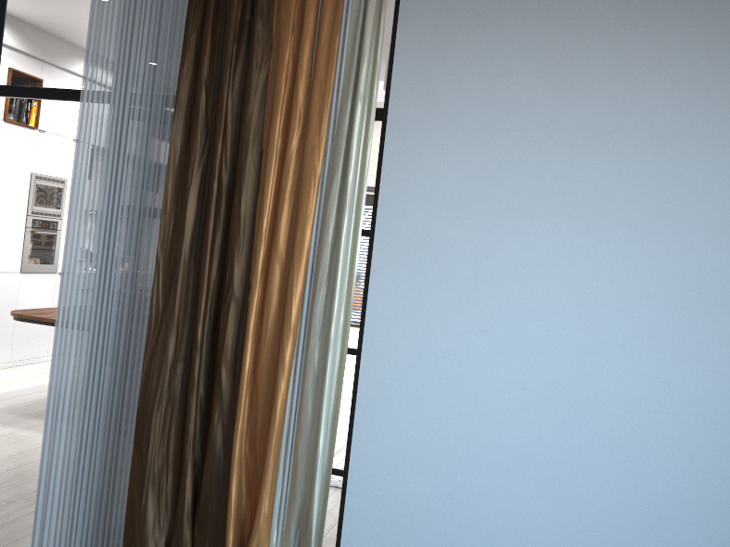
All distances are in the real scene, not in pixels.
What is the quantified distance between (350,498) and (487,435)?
0.61 m

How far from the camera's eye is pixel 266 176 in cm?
326

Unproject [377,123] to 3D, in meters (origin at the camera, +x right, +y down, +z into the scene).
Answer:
(0.05, -0.64, 3.52)

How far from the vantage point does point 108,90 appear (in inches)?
139

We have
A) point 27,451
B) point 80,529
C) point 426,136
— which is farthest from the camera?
point 27,451

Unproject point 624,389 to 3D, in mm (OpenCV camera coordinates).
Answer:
(955, 428, 3062)

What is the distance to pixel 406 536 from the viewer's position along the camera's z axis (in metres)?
3.26

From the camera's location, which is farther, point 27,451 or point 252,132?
point 27,451

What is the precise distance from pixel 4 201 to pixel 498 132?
605cm

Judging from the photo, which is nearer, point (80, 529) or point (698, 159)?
point (698, 159)

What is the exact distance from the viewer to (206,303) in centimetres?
330

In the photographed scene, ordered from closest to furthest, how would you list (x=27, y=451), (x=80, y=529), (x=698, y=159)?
(x=698, y=159) → (x=80, y=529) → (x=27, y=451)

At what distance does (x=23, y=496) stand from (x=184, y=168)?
231 cm

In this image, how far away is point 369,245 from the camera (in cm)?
351

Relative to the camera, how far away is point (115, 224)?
3.53 m

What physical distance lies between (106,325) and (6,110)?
4971 mm

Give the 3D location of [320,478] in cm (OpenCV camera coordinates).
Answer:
(-17, 79, 320)

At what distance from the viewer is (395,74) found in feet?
10.7

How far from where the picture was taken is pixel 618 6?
307cm

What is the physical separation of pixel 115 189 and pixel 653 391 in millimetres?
2337

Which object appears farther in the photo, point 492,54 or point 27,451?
point 27,451

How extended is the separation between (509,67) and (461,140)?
0.33m

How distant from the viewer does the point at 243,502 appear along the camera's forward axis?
3.32 metres
